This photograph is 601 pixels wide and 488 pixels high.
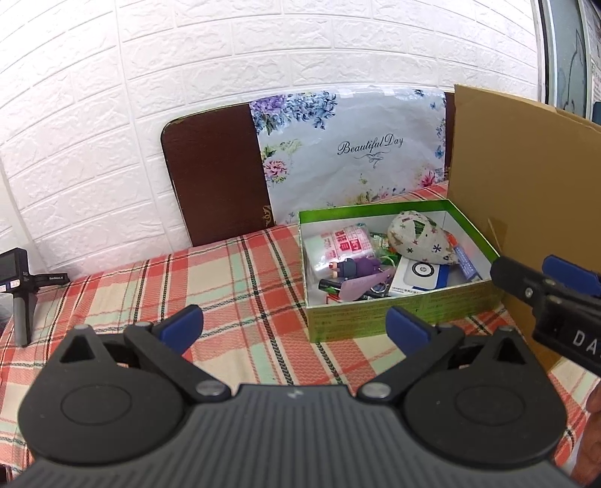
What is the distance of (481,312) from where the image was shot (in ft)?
1.03

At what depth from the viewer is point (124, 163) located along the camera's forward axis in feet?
1.40

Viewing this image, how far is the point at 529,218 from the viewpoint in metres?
0.25

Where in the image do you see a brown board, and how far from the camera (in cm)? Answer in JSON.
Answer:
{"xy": [213, 176], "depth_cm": 48.3}

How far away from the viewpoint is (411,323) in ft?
0.34

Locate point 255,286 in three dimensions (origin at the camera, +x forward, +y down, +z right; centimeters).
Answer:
(41.4, 6.6, -5.6)

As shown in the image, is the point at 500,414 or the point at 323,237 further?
the point at 323,237

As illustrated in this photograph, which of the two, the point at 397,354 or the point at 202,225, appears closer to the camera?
the point at 397,354

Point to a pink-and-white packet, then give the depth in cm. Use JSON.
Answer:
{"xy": [338, 244], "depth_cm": 40.4}

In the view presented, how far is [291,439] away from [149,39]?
21.07 inches

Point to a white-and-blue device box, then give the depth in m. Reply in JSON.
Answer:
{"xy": [419, 280], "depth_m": 0.341}

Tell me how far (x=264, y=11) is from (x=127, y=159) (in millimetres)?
361

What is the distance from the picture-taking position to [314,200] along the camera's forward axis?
57.2cm

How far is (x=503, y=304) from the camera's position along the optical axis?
1.028ft

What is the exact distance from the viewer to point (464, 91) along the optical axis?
32.5 cm

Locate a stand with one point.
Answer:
(16, 285)

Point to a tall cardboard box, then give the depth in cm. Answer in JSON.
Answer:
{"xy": [526, 180], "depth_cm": 24.5}

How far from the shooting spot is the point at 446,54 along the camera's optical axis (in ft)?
1.67

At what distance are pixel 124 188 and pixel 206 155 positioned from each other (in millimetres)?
170

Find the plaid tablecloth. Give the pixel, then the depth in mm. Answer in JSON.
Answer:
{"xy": [225, 277], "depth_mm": 441}

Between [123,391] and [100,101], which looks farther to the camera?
[100,101]

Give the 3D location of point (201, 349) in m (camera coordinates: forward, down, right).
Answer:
(0.326, 0.136, -0.116)

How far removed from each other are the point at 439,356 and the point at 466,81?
2.656ft
